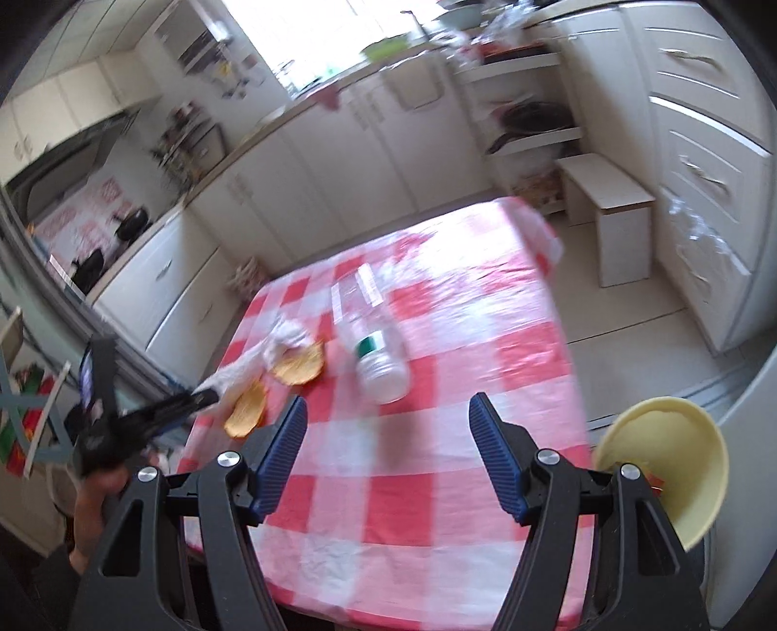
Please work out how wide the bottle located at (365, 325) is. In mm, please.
51 millimeters

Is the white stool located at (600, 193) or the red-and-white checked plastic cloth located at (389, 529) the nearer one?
the red-and-white checked plastic cloth

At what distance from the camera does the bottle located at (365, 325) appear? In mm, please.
268 millimeters

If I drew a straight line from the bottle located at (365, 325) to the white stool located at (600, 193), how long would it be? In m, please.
0.70 meters

